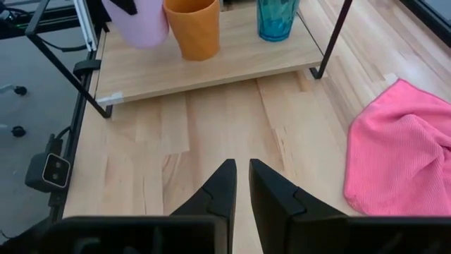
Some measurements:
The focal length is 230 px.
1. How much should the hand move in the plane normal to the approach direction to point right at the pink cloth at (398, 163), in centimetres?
right by 23.4 cm / down by 10.0 cm
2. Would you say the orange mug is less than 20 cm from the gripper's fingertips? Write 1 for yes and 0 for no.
0
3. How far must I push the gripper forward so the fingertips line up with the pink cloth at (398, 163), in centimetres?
~18.3 cm
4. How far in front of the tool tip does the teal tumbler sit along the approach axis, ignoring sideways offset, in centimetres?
~30.9 cm
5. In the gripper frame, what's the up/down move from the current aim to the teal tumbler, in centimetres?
up by 10.5 cm
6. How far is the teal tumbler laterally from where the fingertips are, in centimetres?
right by 7.4 cm
